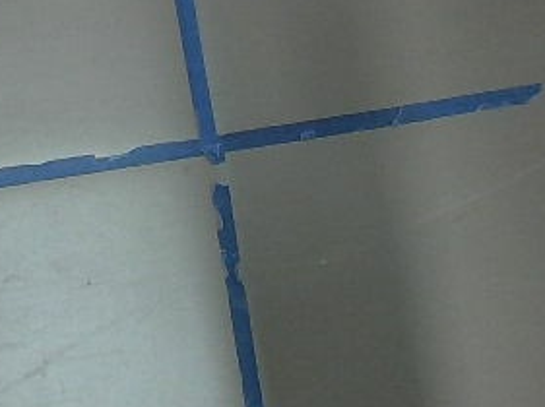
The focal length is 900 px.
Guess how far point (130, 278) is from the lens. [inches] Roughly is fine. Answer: 19
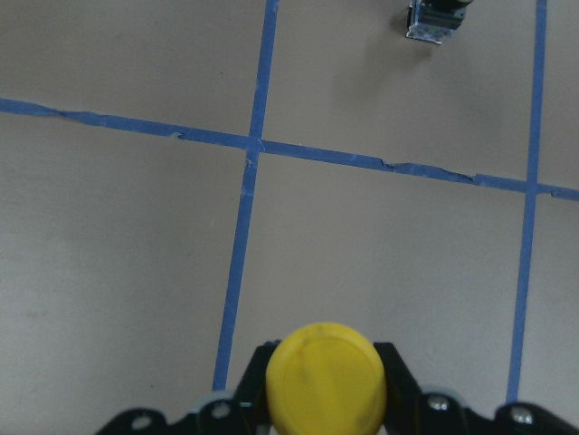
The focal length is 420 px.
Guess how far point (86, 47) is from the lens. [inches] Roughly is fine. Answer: 13
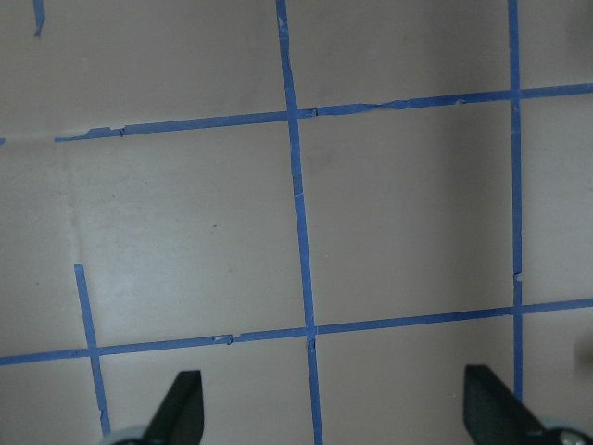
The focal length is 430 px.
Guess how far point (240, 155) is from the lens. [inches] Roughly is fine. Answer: 18
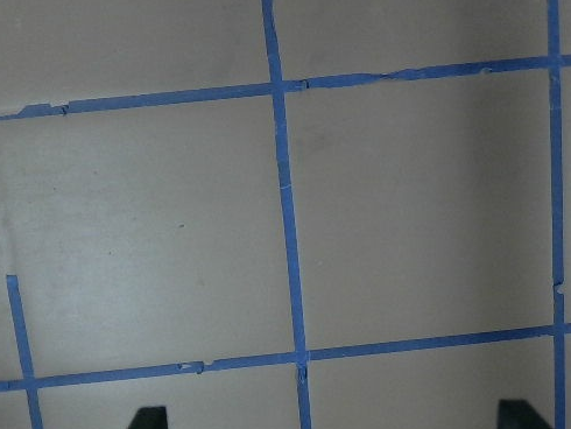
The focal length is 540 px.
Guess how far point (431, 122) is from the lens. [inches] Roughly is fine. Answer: 18
